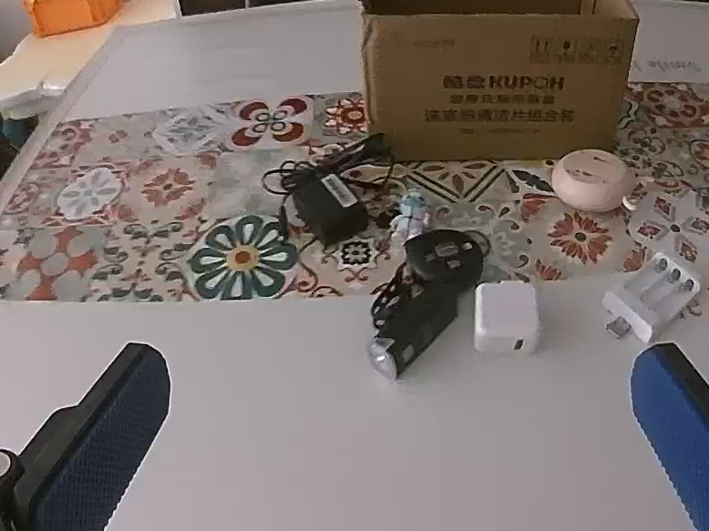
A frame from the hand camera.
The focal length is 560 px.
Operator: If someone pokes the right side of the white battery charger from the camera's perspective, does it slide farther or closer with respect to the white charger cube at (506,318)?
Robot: closer
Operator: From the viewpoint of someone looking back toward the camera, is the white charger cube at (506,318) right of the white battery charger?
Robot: yes
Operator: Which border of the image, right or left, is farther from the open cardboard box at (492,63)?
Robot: left
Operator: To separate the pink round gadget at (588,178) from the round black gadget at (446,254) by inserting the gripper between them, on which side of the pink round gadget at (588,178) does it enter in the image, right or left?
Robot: left
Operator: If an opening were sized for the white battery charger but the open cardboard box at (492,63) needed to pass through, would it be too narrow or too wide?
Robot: too narrow
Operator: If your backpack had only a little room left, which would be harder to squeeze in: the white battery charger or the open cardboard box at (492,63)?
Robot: the open cardboard box
